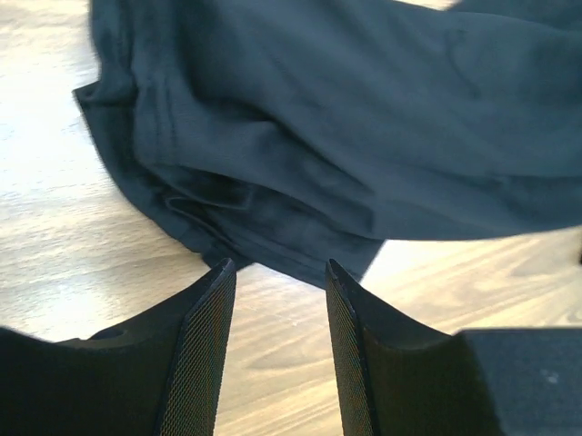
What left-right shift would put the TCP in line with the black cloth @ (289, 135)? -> Right: 5 millimeters.
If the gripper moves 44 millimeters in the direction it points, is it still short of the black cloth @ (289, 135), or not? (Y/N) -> Y.
